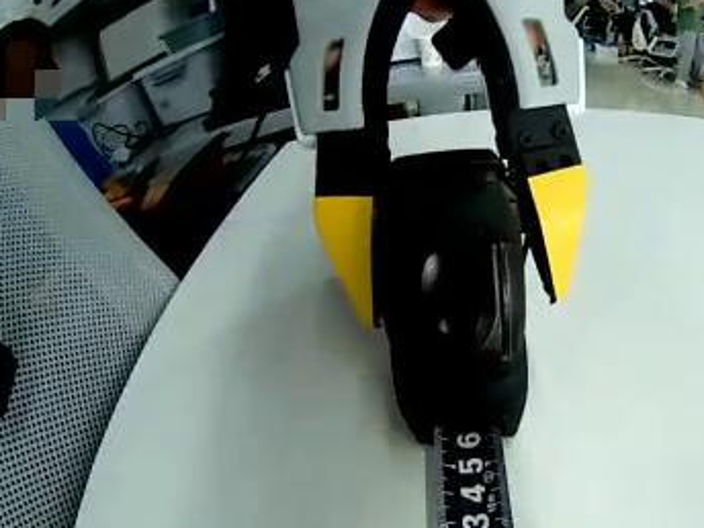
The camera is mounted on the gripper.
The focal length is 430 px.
Prompt: does point 645,420 exceed 6 cm in distance from the camera
Response: Yes.

Prompt: Depth estimate for point 258,320, please. Reply in plain English.
Response: It's 23.5 cm away.

Prompt: what depth is point 608,97 at
Reply in plain English.
Response: About 297.2 cm.

